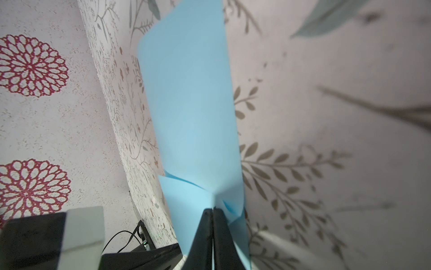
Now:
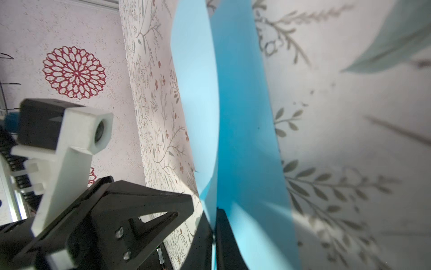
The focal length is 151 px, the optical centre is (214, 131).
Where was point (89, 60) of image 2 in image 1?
[44, 51]
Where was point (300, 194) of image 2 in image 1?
[262, 178]
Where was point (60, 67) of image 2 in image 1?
[7, 60]
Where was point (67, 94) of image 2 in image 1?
[21, 91]
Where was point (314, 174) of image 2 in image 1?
[273, 156]
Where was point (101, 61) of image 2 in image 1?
[59, 52]
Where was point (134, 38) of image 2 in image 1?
[93, 22]
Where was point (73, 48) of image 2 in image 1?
[21, 36]
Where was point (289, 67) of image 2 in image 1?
[242, 37]
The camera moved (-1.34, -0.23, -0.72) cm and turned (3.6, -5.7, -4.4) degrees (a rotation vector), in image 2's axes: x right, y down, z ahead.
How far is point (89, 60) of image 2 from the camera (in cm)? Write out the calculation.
Same point in image 1: (44, 51)
Lens distortion: small, but non-square pixels can throw off triangulation
Depth ~ 55.6 cm
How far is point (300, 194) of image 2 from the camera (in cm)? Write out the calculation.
Same point in image 1: (262, 178)
Lens distortion: small
Corrected for the turn = (262, 178) rotated by (-3.6, 5.7, 4.4) degrees = (276, 195)
Parallax in x = 276 - 300 = -24 px
Pixels from centre = 276 - 214 = 62 px
Depth = (focal length * move right - pixels from centre * move ahead) / parallax = (151 * (-1.34) - 62 * (-0.72)) / (-24) = (-202.34 - (-44.64)) / (-24) = -157.7 / (-24) = 6.6 cm
